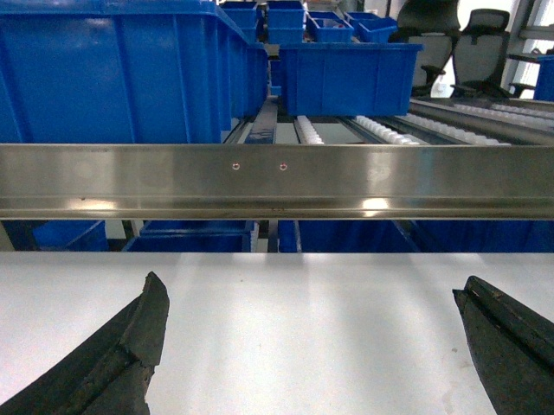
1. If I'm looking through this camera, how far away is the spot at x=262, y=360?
370 millimetres
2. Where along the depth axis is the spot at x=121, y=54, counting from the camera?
380 millimetres
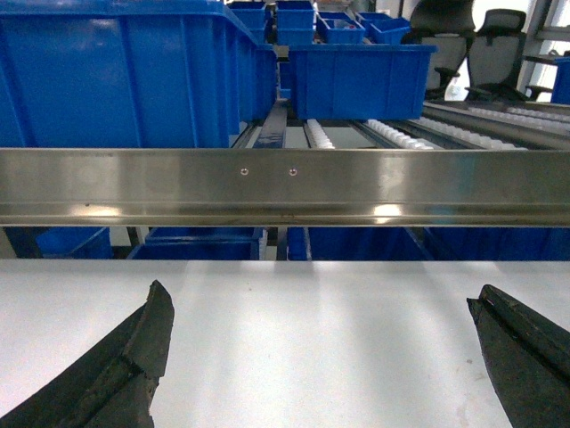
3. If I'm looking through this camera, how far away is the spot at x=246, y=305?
453 millimetres
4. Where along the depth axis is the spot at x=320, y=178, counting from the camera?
430 millimetres
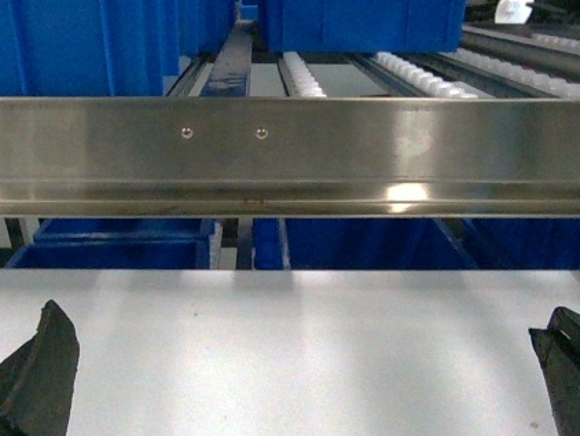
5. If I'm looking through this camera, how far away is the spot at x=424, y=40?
929 millimetres
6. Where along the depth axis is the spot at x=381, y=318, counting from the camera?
484 millimetres
